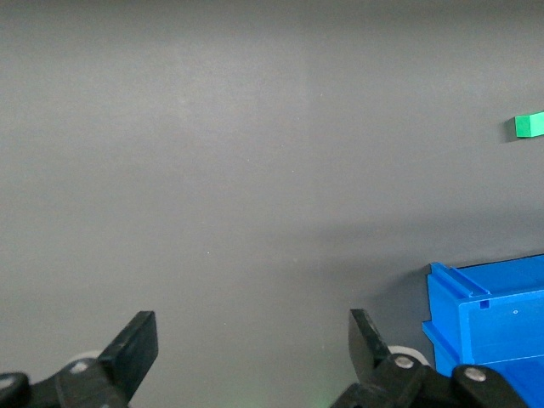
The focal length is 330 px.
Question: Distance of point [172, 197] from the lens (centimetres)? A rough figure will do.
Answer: 59 cm

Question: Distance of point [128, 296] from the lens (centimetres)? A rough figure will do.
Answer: 62 cm

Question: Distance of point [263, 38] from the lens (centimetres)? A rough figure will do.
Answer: 53 cm

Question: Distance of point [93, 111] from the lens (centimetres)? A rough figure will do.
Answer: 56 cm

